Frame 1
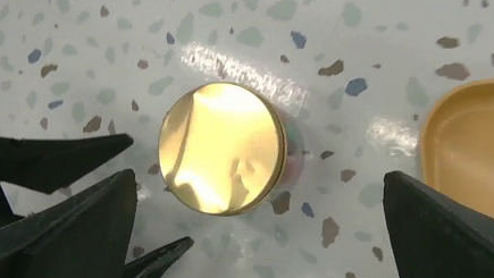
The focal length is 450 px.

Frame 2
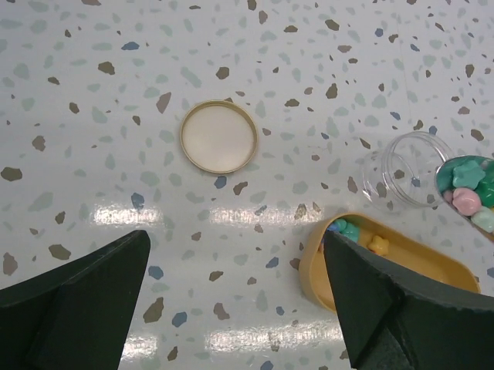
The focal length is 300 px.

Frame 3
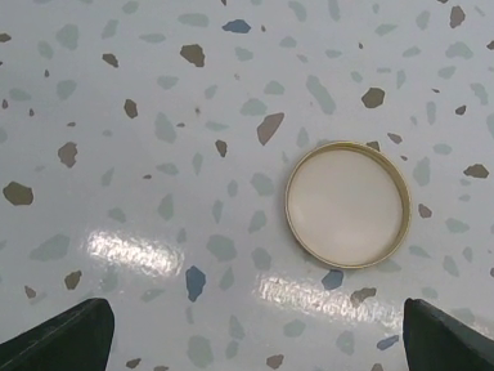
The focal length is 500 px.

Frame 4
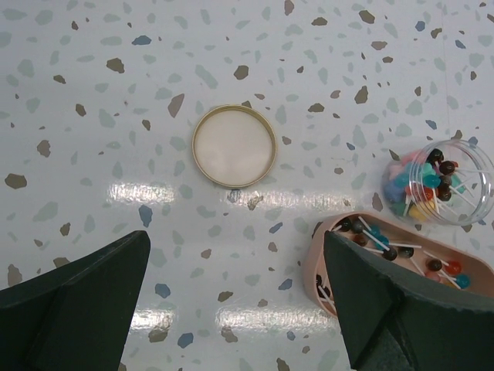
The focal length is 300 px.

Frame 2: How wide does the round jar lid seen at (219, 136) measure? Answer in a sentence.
The round jar lid seen at (219, 136) has a width of 3.4 in.
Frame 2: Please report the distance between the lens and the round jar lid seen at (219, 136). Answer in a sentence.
The round jar lid seen at (219, 136) is at a depth of 13.4 in.
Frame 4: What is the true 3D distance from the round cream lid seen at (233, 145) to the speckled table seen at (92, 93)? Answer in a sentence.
distance from the round cream lid seen at (233, 145) to the speckled table seen at (92, 93) is roughly 5.9 in
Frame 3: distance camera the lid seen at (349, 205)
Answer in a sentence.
The range from the camera to the lid seen at (349, 205) is 13.4 in.
